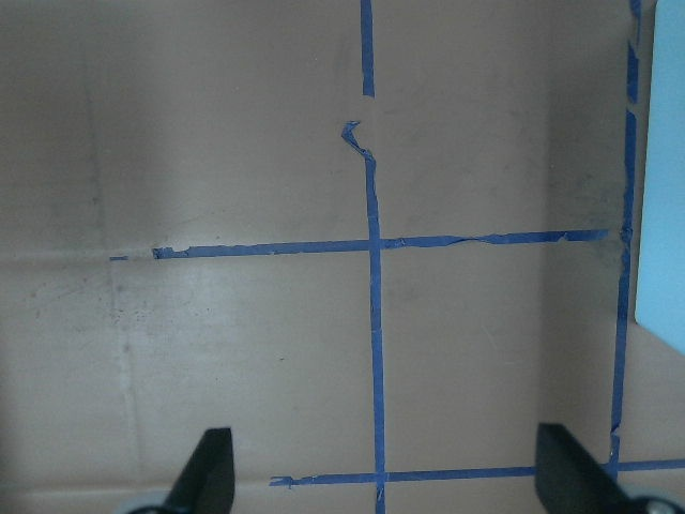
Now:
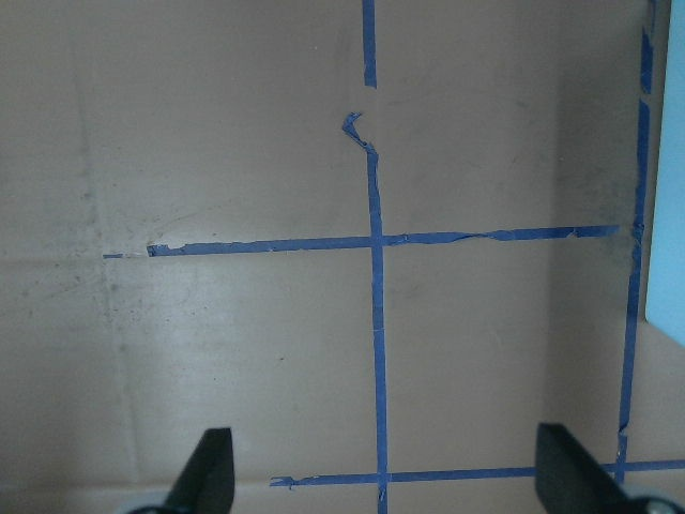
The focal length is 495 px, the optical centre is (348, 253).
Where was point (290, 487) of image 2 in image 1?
[289, 487]
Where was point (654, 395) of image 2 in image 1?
[645, 396]
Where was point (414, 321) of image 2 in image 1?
[411, 323]
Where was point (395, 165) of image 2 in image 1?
[392, 171]
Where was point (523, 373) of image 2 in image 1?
[518, 373]
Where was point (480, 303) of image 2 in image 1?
[474, 305]
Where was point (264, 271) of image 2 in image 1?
[266, 273]
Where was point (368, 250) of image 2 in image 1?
[366, 253]
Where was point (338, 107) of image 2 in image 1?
[338, 116]
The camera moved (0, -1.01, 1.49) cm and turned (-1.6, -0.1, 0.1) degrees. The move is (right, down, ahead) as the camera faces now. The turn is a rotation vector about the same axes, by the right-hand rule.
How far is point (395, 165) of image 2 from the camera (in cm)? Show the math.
Match in image 1: (392, 171)
Lens distortion: small
With the camera's turn undone = (392, 171) rotated by (1.6, 0.1, -0.1) degrees = (393, 157)
Parallax in y = 157 - 165 = -8 px, too small to triangulate
Depth: about 43.8 cm
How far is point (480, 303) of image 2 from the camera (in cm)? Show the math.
Match in image 1: (474, 305)
Lens distortion: small
With the camera's turn undone = (474, 305) rotated by (1.6, 0.1, -0.1) degrees = (475, 291)
Parallax in y = 291 - 303 = -12 px
Pixels from centre = 291 - 253 = 38 px
Depth = (focal length * move down - pixels from centre * move ahead) / parallax = (495 * (-1.01) - 38 * 1.49) / (-12) = (-499.95 - 56.62) / (-12) = -556.57 / (-12) = 46.4 cm
